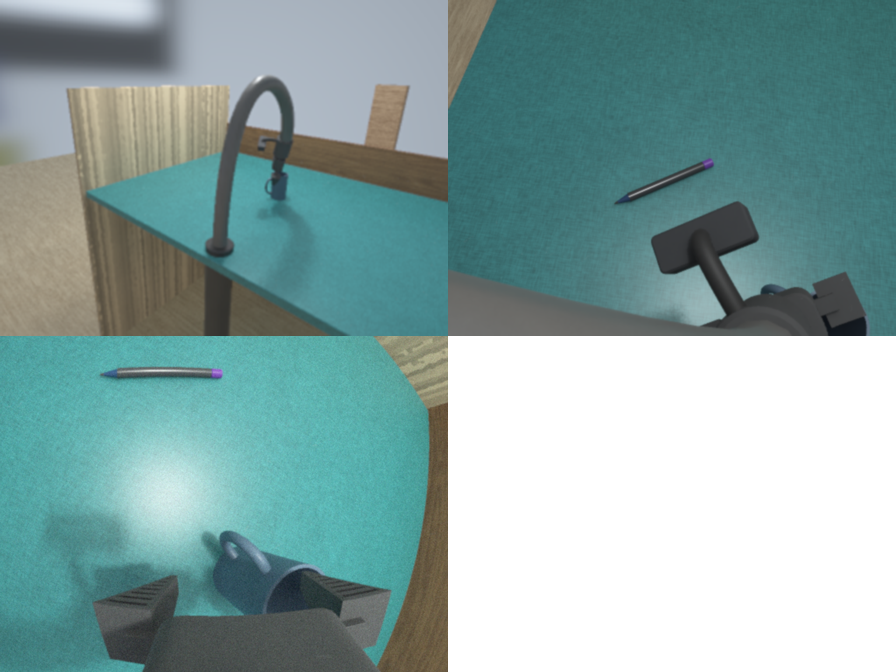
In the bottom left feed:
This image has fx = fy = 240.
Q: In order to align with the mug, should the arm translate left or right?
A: Right, no doubt.
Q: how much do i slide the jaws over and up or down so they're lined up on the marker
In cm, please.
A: Shift it 8.0 cm to the left and 19.2 cm up.
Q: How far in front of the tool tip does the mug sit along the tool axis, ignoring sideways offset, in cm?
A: 2.2 cm along the approach axis.
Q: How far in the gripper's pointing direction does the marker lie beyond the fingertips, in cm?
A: Approximately 10.6 cm.
